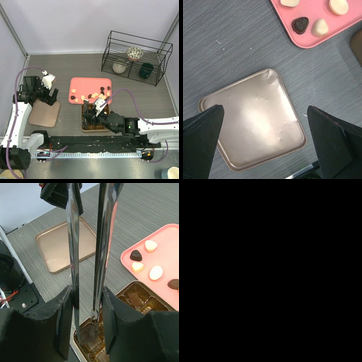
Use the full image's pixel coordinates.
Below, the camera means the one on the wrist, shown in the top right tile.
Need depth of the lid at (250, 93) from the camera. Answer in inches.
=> The lid at (250, 93) sits about 12.1 inches away.
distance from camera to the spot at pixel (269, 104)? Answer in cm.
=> The depth is 31.0 centimeters.
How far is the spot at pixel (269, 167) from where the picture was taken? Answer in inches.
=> Close to 13.1 inches.
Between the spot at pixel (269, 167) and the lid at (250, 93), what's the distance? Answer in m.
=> About 0.177 meters, straight-line.
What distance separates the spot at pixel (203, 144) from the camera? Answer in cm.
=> Maybe 10.2 centimeters.
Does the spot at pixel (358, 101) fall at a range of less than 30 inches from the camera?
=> Yes.
